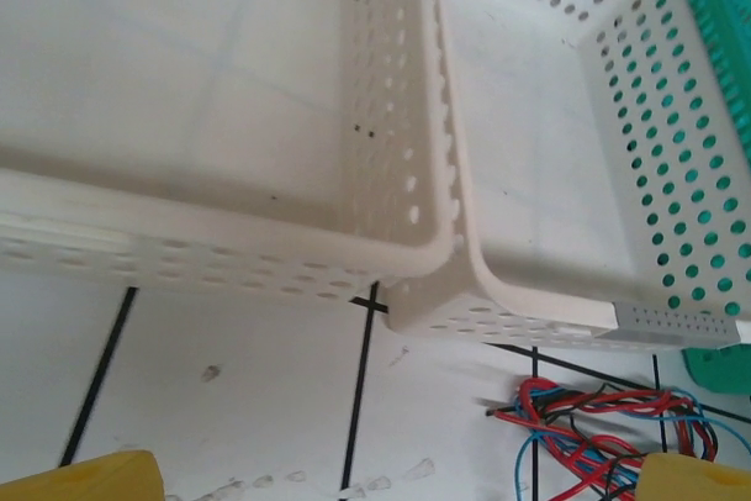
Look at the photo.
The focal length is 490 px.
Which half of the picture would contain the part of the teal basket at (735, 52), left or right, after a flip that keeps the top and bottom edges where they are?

left

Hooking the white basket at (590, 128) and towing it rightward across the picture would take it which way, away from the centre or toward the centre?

away from the centre

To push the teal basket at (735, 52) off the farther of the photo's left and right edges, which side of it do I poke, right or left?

right

